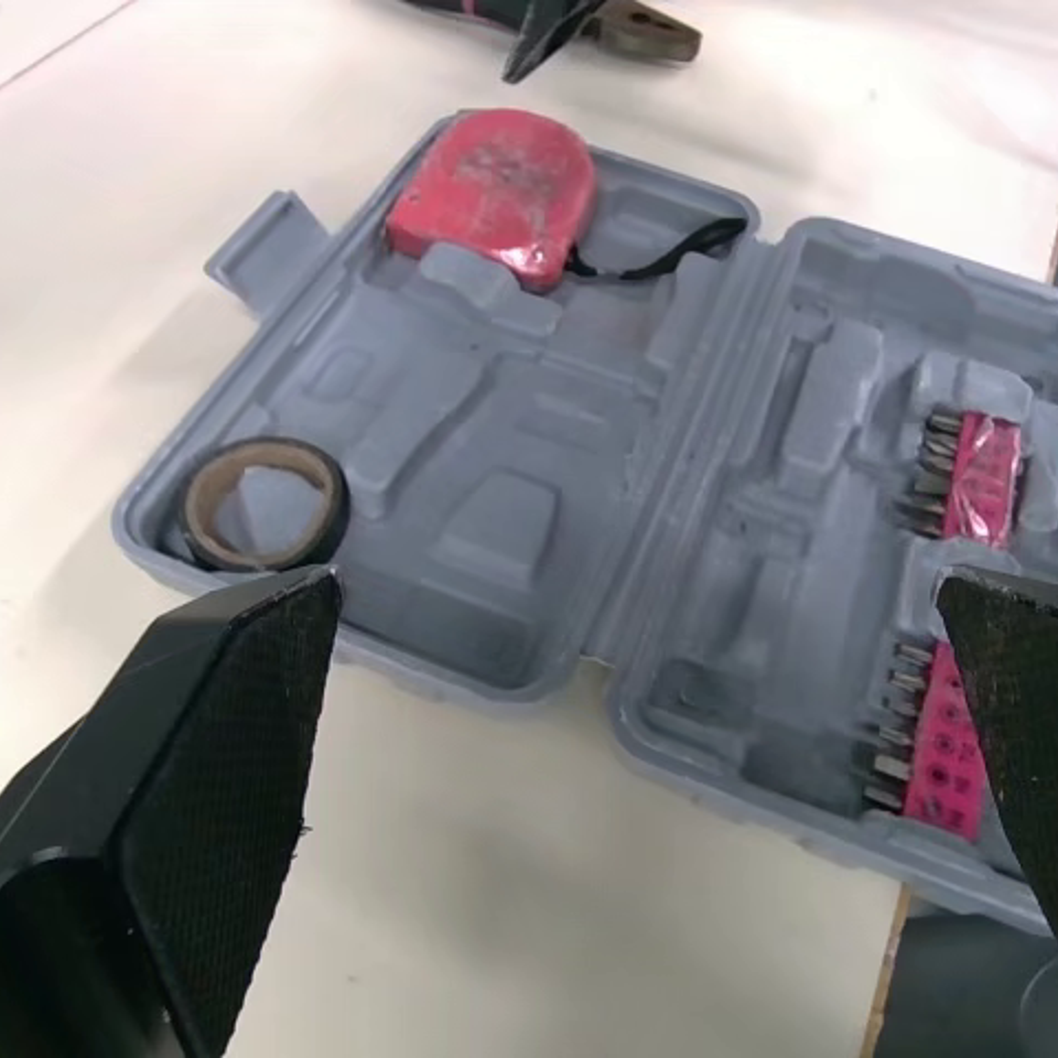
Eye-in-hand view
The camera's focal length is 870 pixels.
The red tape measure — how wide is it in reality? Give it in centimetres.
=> 6.1 centimetres
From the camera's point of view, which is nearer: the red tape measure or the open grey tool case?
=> the open grey tool case
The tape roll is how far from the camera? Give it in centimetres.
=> 22.7 centimetres
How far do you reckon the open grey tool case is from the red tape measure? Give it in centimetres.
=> 10.6 centimetres
